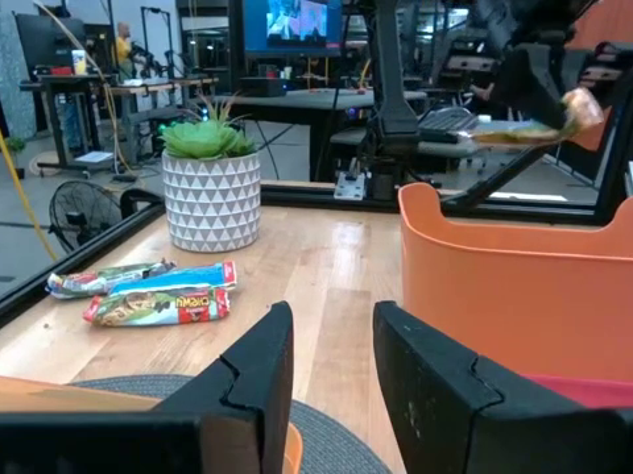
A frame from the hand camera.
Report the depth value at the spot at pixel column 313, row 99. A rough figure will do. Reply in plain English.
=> The range from the camera to the spot at pixel column 313, row 99 is 1.18 m.
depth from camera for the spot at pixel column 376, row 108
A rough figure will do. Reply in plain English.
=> The spot at pixel column 376, row 108 is at a depth of 0.70 m.
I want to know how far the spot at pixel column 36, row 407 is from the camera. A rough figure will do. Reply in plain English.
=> From where the picture was taken, the spot at pixel column 36, row 407 is about 0.24 m away.
